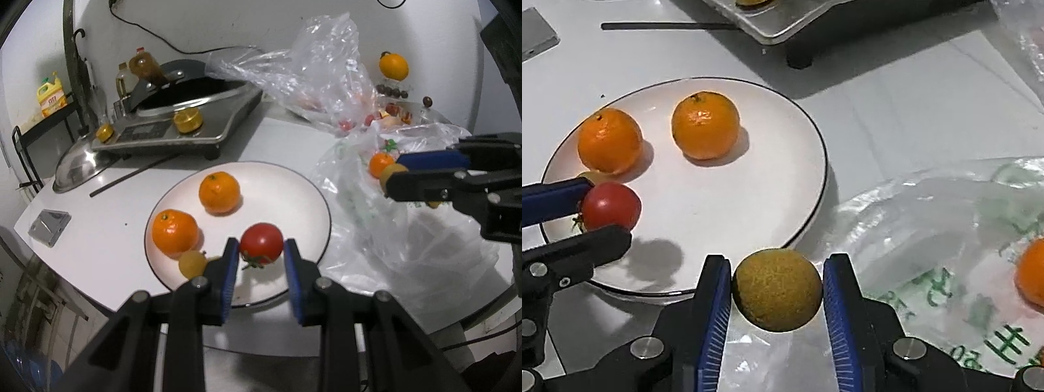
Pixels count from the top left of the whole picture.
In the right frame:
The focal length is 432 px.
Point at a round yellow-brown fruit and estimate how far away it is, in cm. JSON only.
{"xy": [778, 289], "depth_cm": 11.3}
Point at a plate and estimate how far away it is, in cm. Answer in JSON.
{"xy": [782, 186], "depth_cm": 25.9}
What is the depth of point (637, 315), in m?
0.210
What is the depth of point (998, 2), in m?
0.348
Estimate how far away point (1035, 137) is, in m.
0.296
